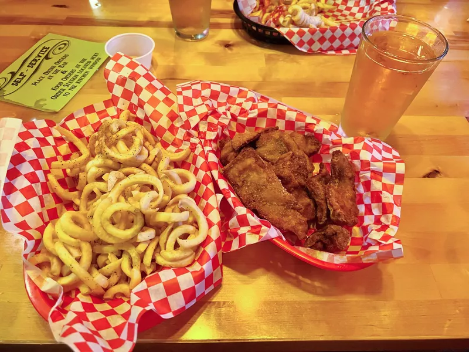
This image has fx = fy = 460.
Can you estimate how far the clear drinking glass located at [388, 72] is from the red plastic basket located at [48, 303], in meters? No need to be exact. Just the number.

0.38

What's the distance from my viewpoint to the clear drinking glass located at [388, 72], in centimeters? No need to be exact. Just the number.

46

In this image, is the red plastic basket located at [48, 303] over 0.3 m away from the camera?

yep

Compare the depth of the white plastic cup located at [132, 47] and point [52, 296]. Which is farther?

white plastic cup located at [132, 47]

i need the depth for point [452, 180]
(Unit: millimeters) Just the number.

510

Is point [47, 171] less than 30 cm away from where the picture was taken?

nope

